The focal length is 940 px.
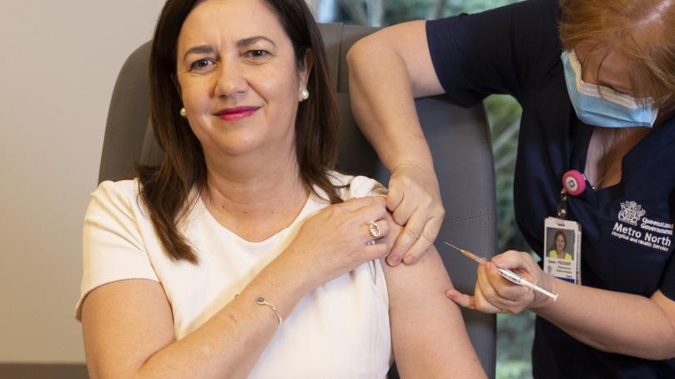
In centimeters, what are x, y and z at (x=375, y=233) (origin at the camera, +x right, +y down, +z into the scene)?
(6, 7, 139)

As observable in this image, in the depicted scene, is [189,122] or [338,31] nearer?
[189,122]

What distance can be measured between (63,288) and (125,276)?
159cm

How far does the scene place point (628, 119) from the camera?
146 centimetres

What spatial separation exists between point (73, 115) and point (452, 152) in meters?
1.49

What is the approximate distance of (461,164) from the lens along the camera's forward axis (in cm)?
164

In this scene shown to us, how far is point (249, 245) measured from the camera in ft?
4.77

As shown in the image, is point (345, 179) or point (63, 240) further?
point (63, 240)

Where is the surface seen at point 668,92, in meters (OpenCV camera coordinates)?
(0.49, -0.14, 1.38)

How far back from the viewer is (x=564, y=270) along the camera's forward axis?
1.61 m

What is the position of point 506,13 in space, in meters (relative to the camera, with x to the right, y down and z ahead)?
(0.30, -0.31, 1.69)

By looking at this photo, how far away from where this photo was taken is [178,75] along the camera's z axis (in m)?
1.48

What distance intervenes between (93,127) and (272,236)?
1471 mm

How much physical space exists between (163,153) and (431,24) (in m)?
0.53

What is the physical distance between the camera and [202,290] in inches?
55.6

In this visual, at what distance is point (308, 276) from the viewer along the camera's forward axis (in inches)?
52.5

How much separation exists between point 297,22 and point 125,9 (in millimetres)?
1370

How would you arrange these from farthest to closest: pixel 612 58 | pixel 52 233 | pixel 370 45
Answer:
1. pixel 52 233
2. pixel 370 45
3. pixel 612 58

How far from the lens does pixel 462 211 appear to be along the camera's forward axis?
5.31 ft

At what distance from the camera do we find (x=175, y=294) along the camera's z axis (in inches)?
54.9

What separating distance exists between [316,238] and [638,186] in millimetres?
545

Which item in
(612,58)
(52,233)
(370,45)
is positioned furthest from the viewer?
(52,233)

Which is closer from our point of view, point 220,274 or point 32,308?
point 220,274
